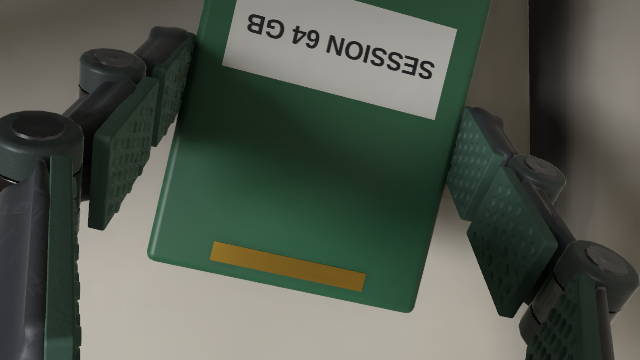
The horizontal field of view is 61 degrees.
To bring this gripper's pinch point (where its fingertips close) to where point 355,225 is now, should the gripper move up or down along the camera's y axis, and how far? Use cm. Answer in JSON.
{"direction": "down", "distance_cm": 3.2}

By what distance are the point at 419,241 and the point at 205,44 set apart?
9.3 centimetres

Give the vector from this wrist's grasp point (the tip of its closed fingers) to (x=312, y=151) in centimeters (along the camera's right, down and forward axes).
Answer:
(-0.4, 0.8, 0.6)

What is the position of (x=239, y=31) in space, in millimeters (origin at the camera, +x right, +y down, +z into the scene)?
(-25, -46, 169)

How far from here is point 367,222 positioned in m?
0.179

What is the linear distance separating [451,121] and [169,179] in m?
0.092

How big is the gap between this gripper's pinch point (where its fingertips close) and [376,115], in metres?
0.018

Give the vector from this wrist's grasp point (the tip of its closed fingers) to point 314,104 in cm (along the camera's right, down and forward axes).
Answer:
(-0.3, -0.7, 0.4)

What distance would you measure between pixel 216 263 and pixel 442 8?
109 mm

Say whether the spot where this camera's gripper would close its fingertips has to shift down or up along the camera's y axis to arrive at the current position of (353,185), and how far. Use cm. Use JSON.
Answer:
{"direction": "down", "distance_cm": 1.9}

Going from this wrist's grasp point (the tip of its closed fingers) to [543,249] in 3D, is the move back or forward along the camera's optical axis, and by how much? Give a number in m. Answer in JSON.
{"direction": "back", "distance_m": 0.048}

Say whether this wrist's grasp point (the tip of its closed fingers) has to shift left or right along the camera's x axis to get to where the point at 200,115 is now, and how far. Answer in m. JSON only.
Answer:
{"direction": "left", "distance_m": 0.039}

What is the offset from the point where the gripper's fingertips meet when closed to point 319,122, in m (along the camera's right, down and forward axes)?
(-0.002, -0.001, 0.005)

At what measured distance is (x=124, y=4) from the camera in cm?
24.4

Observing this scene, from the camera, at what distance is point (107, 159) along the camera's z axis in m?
0.111

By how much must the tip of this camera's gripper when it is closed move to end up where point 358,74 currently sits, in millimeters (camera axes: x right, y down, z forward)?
(11, -17, 5)

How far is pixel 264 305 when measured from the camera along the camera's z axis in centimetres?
26.2

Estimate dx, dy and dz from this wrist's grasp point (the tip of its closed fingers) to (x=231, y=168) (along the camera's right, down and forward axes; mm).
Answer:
(-29, 13, 3)

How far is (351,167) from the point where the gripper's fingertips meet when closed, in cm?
1.7

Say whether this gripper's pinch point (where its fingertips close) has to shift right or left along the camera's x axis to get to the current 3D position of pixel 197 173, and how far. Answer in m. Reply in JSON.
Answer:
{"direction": "left", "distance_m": 0.040}
